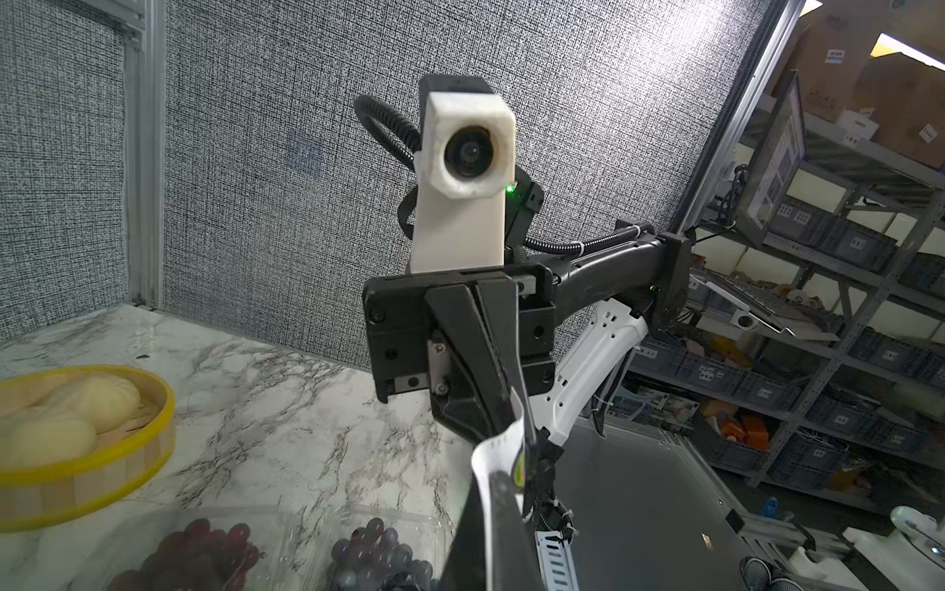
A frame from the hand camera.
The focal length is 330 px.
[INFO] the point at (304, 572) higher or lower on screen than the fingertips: Lower
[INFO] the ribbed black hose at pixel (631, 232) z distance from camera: 37.9 cm
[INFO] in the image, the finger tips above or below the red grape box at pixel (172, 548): Above
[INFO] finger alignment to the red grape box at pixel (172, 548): Left: 25.7 cm, down: 20.4 cm
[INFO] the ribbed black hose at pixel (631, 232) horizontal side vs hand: Right
